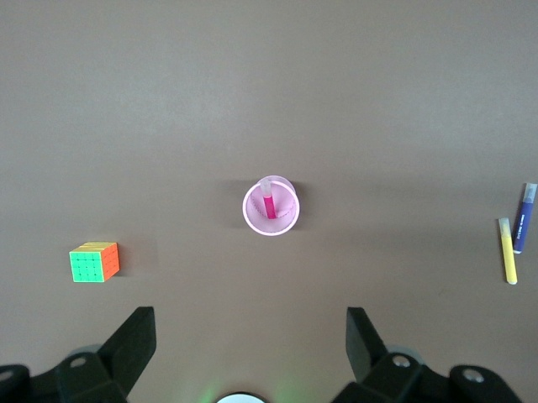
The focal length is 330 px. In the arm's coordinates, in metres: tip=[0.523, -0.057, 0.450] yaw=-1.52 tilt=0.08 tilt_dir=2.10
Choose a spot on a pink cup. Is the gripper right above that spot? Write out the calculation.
Pink cup: pixel (287, 222)
Spot straight below the gripper: (283, 209)
Error right in the picture ≈ 0.008 m
Error up in the picture ≈ -0.015 m
Picture right, in the arm's axes = (cos(yaw), sin(yaw)) = (cos(-1.52), sin(-1.52)) = (0.051, -0.999)
Picture up, in the arm's axes = (-sin(yaw), cos(yaw)) = (0.999, 0.051)
Move = error right · picture right + error up · picture up = 0.008 · (0.051, -0.999) + (-0.015) · (0.999, 0.051) = (-0.015, -0.009) m
Target = tip + move = (0.523, -0.057) + (-0.015, -0.009) = (0.508, -0.066) m
Length of the move = √((-0.015)² + (-0.009)²) = 0.017 m
Lined up (within 0.02 m)? 0.017 < 0.02, so yes
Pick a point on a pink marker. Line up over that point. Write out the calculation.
Pink marker: pixel (266, 185)
Spot straight below the gripper: (283, 209)
Error right in the picture ≈ -0.021 m
Error up in the picture ≈ 0.050 m
Picture right, in the arm's axes = (cos(yaw), sin(yaw)) = (cos(-1.52), sin(-1.52)) = (0.051, -0.999)
Picture up, in the arm's axes = (-sin(yaw), cos(yaw)) = (0.999, 0.051)
Move = error right · picture right + error up · picture up = -0.021 · (0.051, -0.999) + 0.050 · (0.999, 0.051) = (0.049, 0.024) m
Target = tip + move = (0.523, -0.057) + (0.049, 0.024) = (0.572, -0.033) m
Length of the move = √(0.049² + 0.024²) = 0.055 m
Lined up already (within 0.02 m)? 0.055 ≥ 0.02, so no
